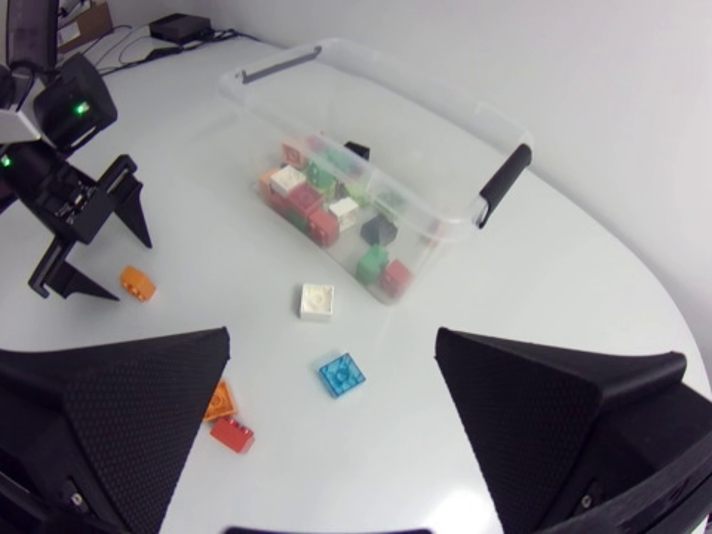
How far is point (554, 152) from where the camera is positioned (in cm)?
50.5

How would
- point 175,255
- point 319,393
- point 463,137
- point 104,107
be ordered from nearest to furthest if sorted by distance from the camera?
1. point 104,107
2. point 319,393
3. point 463,137
4. point 175,255

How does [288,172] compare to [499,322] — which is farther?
[499,322]

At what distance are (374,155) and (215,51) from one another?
63.1 centimetres

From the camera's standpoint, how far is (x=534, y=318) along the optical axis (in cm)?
38.2

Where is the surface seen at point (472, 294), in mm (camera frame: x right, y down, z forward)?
(140, 34, 390)

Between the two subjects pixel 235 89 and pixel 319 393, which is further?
pixel 319 393

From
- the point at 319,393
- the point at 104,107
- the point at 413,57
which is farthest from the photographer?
the point at 413,57

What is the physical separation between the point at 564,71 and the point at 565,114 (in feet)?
0.249

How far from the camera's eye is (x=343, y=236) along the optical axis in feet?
1.097

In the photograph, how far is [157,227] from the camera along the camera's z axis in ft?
1.266

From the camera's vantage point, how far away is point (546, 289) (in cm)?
40.7

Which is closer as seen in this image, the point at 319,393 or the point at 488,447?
the point at 488,447

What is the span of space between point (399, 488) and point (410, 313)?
187 millimetres

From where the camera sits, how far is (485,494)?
264 millimetres

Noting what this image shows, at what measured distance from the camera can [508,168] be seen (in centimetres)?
23.8

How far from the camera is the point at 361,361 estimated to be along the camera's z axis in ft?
1.087

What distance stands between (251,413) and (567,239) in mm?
504

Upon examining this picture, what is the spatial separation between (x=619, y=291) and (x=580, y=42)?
39.4cm

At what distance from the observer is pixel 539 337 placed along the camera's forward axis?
0.367 m

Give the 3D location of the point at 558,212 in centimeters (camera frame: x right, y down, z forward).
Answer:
(34.6, -8.7, 49.6)

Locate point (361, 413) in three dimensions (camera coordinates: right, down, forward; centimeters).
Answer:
(0.6, 14.0, 30.3)

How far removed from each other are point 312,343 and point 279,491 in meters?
0.154
